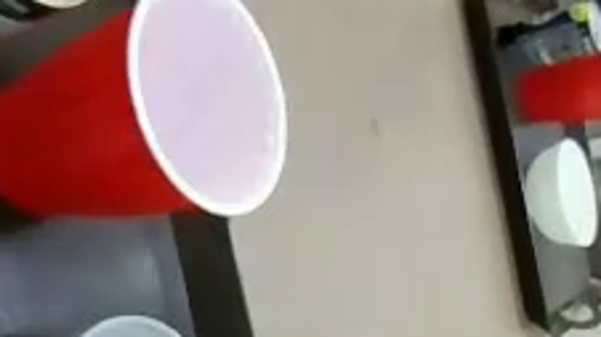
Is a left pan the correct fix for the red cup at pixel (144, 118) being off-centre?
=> Yes.
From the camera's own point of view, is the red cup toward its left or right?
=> Left.
